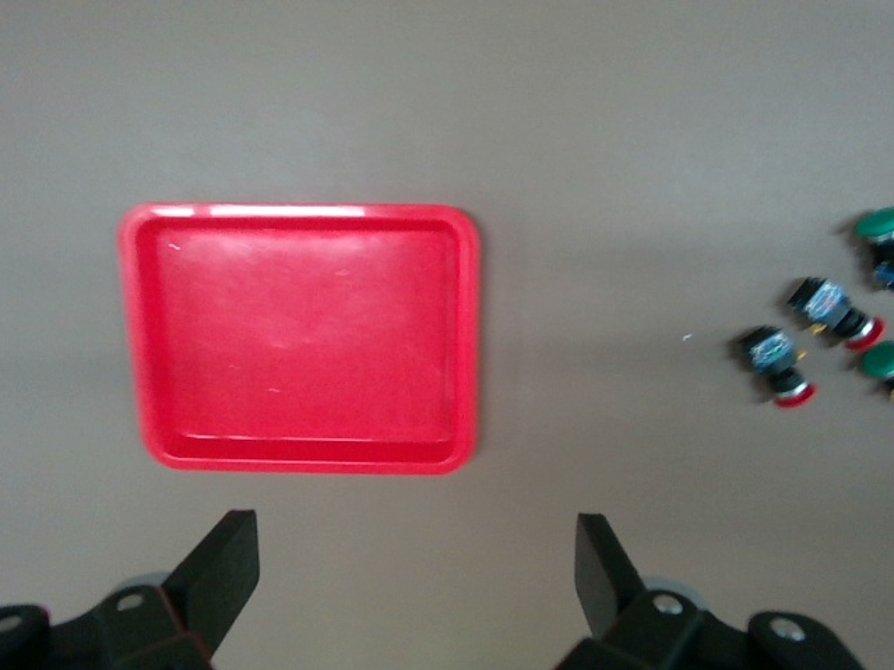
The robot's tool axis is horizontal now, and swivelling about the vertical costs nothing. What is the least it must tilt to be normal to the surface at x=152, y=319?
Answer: About 27 degrees.
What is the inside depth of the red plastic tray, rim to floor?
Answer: About 3 centimetres.
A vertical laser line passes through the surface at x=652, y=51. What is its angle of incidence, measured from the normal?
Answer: About 0 degrees.
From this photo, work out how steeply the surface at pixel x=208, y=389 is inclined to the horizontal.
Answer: About 0 degrees.
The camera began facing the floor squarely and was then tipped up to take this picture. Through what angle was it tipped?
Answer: About 12 degrees.
